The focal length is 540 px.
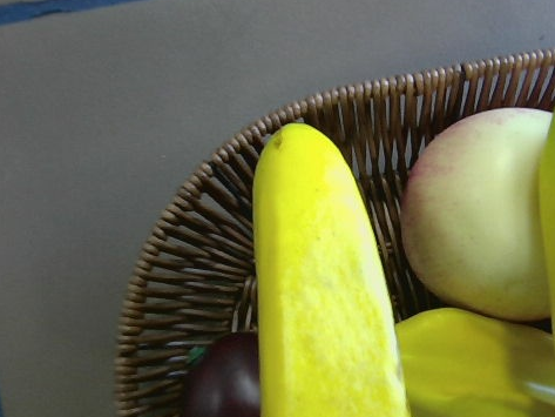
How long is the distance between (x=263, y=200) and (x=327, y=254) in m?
0.024

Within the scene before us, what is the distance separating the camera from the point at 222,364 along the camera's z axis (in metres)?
0.200

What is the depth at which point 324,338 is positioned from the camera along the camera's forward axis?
4.70 inches

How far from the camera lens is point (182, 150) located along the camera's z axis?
262mm

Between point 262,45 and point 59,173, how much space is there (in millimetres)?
115

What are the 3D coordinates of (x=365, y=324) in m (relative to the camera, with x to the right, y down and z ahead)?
(0.020, 0.026, 0.121)

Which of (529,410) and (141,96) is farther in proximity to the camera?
(141,96)

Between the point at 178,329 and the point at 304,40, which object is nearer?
the point at 178,329

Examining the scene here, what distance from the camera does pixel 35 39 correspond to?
0.265 metres

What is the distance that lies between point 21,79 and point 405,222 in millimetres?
192

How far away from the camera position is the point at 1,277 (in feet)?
0.831

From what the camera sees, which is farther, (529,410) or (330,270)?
(529,410)

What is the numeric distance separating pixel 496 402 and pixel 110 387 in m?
0.167

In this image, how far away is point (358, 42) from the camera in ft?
0.884

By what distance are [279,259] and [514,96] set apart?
159 mm

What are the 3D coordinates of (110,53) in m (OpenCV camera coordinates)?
(-0.081, -0.075, 0.265)

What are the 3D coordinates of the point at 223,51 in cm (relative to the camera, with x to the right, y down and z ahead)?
(-2.6, -7.7, 26.7)

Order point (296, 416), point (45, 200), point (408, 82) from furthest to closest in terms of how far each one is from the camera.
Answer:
point (45, 200) → point (408, 82) → point (296, 416)

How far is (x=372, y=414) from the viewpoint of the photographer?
4.50 inches

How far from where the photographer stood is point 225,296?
0.243 meters

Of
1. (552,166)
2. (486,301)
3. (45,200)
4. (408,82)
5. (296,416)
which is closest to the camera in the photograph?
(296,416)

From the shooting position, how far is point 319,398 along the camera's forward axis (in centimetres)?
11.5

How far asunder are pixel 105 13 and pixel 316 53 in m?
0.104
